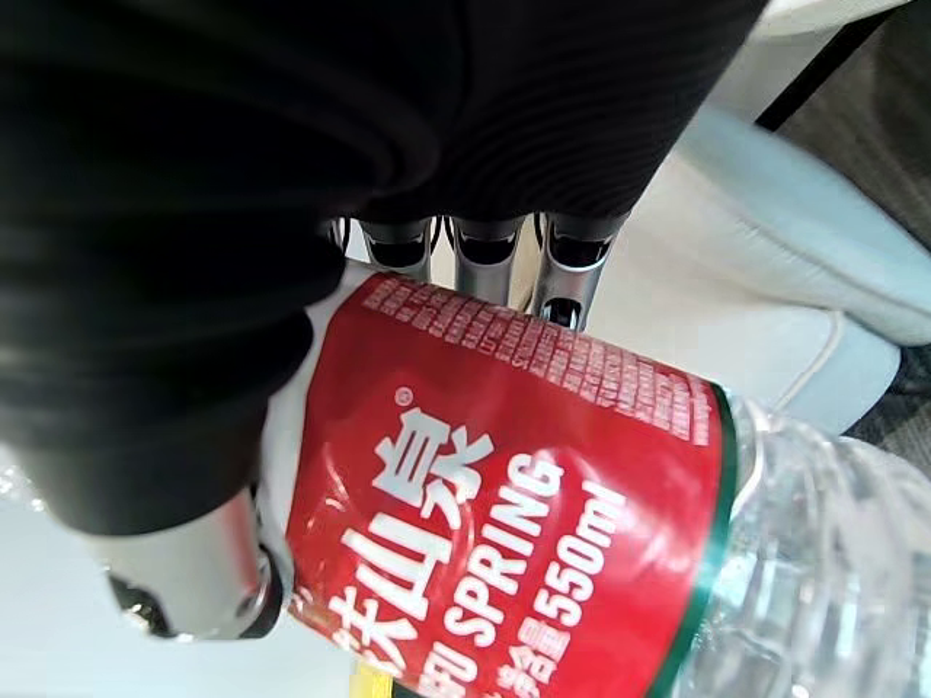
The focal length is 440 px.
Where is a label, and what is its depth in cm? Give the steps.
Pixel: (515, 486)
Edge pixels: (302, 453), (714, 578)
Apparent size = sqrt((714 - 302)**2 + (578 - 453)**2) = 431 px
Actual size ~ 7.0 cm
Distance from the camera = focal length * actual size / apparent size = 440 * 7.0 / 431 = 7.1 cm
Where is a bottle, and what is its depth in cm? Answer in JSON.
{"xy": [819, 611], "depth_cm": 6.9}
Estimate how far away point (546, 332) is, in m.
0.091
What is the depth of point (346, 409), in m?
0.078
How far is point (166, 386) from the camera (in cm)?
5.1
